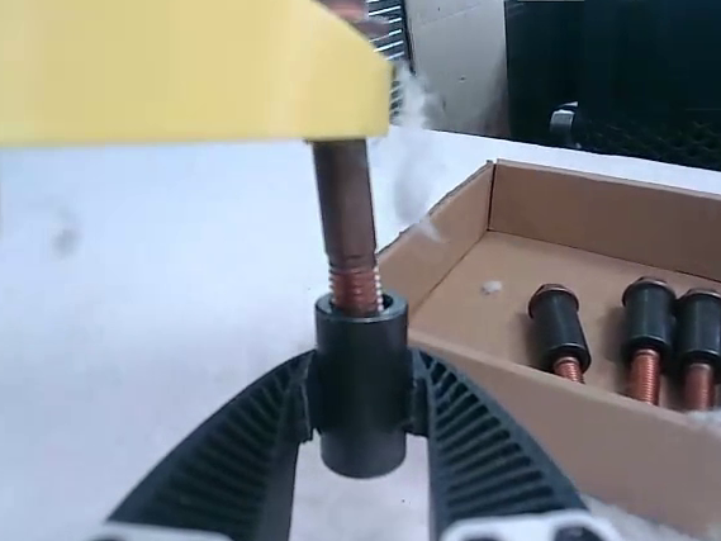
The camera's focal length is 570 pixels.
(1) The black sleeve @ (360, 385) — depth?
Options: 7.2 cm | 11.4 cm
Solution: 11.4 cm
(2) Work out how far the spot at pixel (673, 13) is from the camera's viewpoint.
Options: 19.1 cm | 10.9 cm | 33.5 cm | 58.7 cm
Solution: 58.7 cm
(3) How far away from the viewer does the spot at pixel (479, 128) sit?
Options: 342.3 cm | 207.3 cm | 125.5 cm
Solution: 125.5 cm
